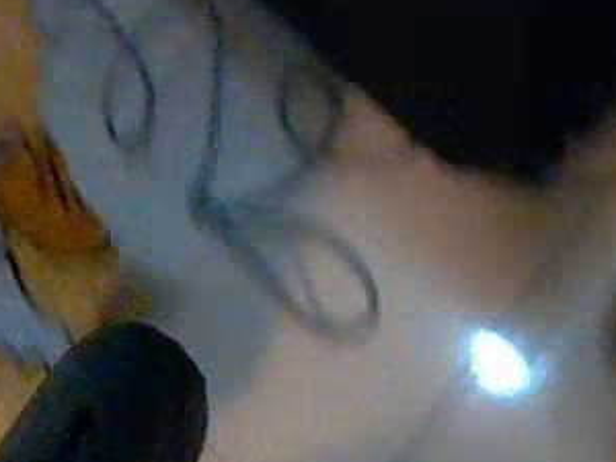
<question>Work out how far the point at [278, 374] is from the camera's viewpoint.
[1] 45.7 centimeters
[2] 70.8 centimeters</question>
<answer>[2] 70.8 centimeters</answer>
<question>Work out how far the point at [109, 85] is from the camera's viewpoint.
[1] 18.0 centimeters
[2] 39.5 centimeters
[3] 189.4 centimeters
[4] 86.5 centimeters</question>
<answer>[4] 86.5 centimeters</answer>
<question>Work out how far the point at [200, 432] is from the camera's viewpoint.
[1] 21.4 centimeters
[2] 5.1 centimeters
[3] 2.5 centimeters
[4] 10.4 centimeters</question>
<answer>[4] 10.4 centimeters</answer>
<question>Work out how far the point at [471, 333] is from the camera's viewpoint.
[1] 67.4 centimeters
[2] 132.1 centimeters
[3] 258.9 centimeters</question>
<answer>[1] 67.4 centimeters</answer>
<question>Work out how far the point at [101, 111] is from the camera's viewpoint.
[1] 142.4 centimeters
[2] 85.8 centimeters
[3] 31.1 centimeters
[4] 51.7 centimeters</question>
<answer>[2] 85.8 centimeters</answer>
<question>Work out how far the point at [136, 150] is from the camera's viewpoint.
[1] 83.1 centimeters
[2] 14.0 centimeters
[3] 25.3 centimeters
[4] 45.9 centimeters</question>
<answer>[1] 83.1 centimeters</answer>
